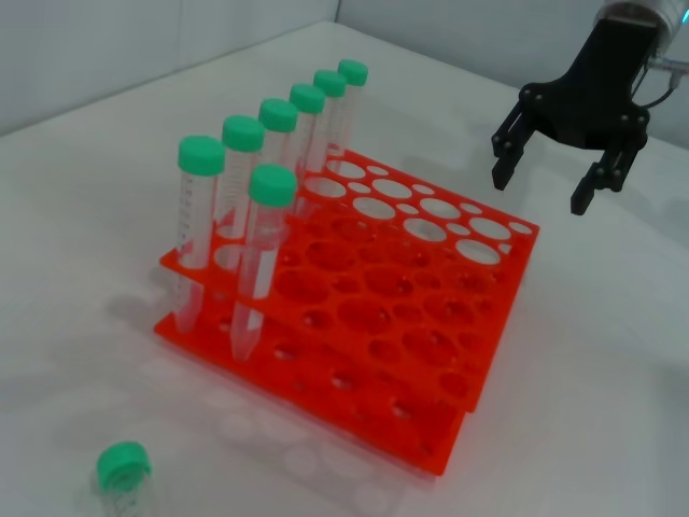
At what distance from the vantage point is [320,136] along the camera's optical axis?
16.69 inches

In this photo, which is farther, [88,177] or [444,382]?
[88,177]

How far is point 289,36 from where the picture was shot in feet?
2.746

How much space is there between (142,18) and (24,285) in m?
0.303

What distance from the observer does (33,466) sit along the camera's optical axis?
0.921 feet

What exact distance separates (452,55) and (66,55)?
55.9 cm

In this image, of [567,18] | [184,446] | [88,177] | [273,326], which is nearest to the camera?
[184,446]

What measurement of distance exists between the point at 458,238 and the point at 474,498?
158 millimetres

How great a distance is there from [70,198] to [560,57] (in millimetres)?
668

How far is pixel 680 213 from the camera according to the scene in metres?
0.681

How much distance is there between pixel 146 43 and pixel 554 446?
474mm

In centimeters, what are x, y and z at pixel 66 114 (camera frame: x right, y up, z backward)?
(-21.8, 11.9, -53.4)

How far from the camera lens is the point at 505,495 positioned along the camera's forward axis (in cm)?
33.1

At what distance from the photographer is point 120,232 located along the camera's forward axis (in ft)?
1.401

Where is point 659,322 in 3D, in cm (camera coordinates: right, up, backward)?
(24.3, -4.6, -50.0)

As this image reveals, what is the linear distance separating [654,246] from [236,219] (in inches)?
16.72

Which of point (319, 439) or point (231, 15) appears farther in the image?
point (231, 15)

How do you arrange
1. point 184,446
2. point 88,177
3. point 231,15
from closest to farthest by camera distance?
point 184,446
point 88,177
point 231,15

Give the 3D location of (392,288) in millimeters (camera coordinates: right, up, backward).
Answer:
(31, -15, -362)

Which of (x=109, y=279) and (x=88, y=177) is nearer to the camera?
(x=109, y=279)

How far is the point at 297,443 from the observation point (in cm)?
32.4

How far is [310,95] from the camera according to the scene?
38.0cm

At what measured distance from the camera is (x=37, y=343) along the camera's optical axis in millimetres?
336
